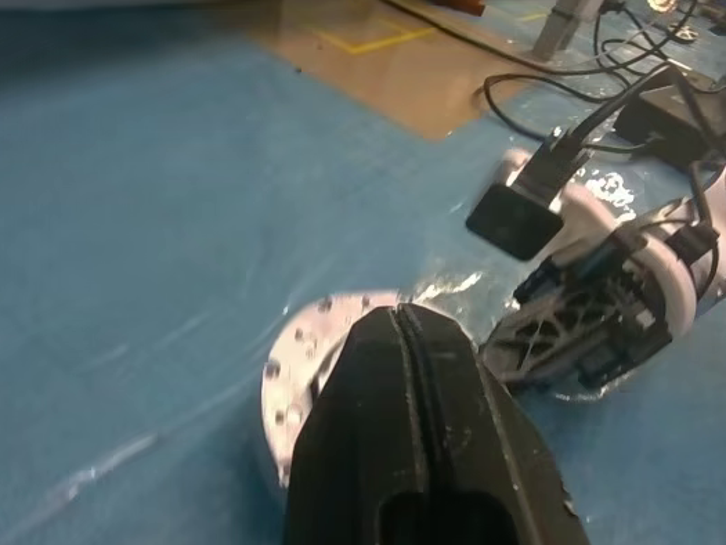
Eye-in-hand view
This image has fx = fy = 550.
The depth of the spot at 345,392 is 7.1 centimeters.
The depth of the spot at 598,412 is 28.6 centimeters.
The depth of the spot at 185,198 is 32.6 centimeters.
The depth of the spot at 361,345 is 8.1 centimeters.
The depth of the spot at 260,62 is 50.9 centimeters.
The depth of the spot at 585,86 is 73.7 centimeters.
